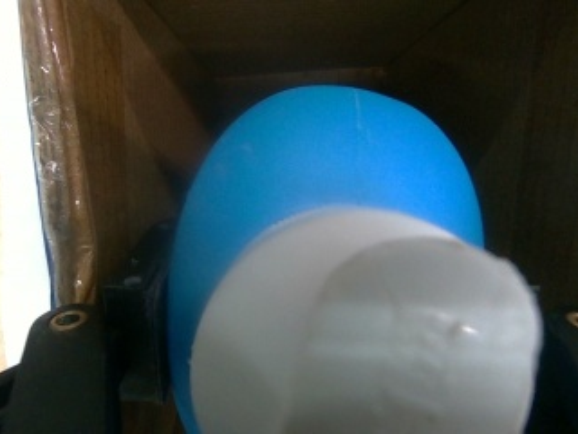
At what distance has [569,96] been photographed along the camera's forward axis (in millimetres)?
85

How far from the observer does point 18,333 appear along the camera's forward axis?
0.238m

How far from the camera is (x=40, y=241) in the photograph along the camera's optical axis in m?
0.223

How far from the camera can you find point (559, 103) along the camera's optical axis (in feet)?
0.290

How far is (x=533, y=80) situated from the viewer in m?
0.096

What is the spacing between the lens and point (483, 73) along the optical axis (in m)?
0.115

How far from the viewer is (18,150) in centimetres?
21.5

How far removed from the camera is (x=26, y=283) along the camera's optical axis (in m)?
0.229

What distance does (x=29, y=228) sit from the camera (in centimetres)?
22.2

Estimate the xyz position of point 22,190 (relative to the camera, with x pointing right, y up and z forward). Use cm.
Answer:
(-15.7, 1.5, 21.8)

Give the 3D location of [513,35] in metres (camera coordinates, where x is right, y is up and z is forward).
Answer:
(0.056, 0.046, 0.102)
